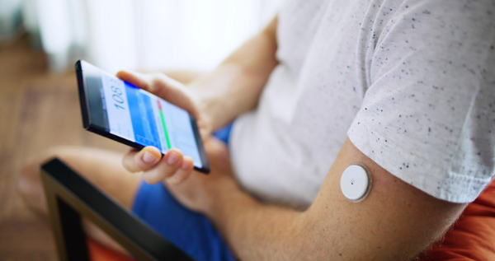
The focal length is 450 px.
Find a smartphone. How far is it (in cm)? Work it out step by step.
Location: (135, 116)
Edge pixels: (77, 85), (208, 162)
Apparent size = √((208 − 77)² + (162 − 85)²) = 152 px
Real size ≈ 14.5 cm
Depth = focal length × real size / apparent size = 450 × 14.5 / 152 = 42.9 cm
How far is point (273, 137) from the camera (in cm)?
51.4
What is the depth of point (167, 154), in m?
0.425
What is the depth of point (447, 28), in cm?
32.4
